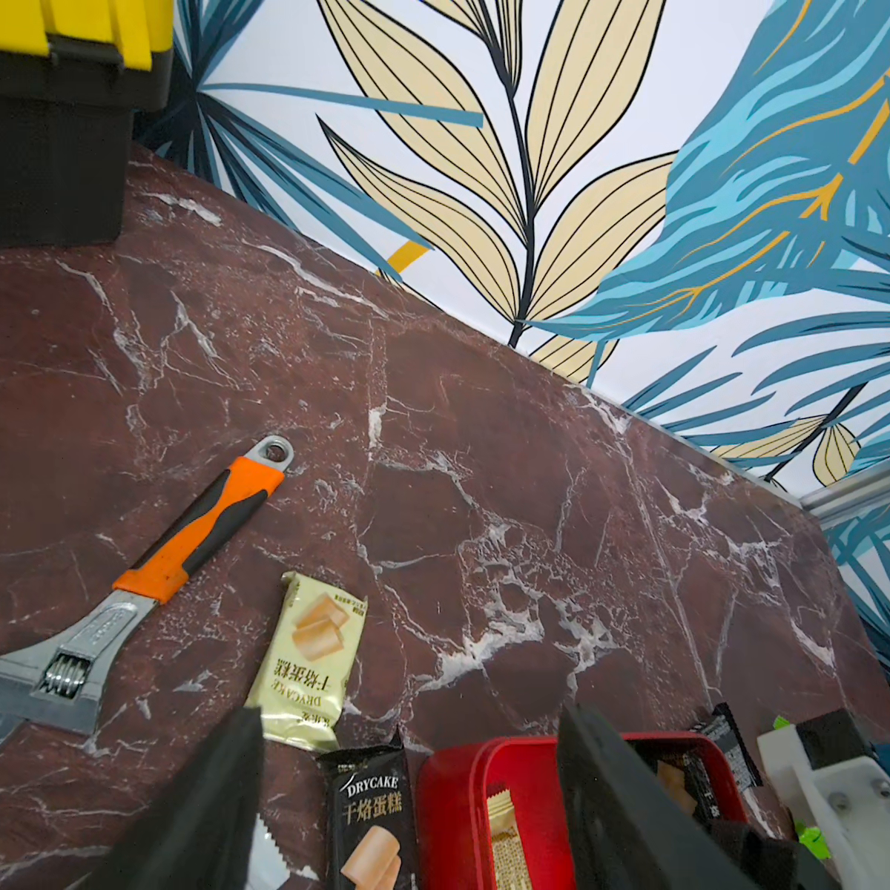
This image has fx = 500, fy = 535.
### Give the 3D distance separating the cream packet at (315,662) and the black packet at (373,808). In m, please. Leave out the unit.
0.067

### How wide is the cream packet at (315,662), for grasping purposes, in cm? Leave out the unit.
4.5

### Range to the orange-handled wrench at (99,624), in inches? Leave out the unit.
8.9

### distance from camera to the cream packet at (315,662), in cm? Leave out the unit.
25.6

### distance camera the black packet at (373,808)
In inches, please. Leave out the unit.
9.2

